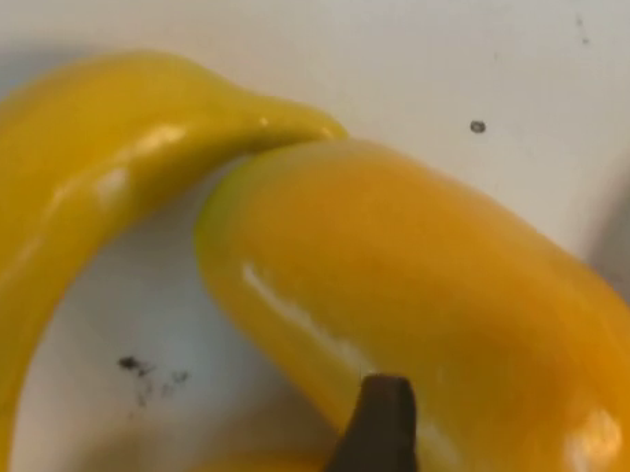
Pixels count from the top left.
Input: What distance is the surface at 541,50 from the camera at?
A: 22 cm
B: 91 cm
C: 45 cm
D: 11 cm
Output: A: 22 cm
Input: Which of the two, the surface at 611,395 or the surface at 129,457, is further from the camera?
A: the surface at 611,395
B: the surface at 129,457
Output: B: the surface at 129,457
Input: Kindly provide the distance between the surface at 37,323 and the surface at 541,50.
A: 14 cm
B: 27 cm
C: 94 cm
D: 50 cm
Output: A: 14 cm
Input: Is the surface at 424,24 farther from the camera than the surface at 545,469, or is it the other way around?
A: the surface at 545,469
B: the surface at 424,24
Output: B: the surface at 424,24
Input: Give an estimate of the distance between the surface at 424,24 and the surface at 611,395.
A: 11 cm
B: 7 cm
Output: A: 11 cm
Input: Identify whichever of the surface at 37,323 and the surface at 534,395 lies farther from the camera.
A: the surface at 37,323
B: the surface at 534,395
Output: A: the surface at 37,323
